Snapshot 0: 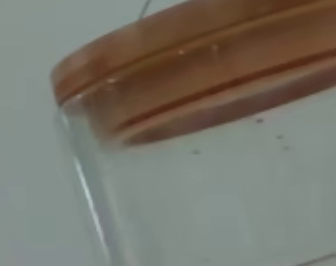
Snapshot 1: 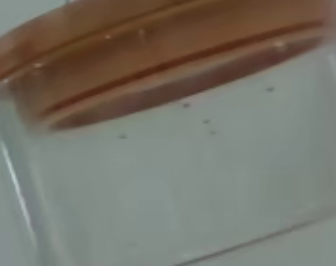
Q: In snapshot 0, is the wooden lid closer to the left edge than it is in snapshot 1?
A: No
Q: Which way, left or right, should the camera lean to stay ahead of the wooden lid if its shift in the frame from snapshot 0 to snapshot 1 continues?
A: Left
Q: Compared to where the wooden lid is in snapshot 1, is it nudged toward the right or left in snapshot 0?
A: Right
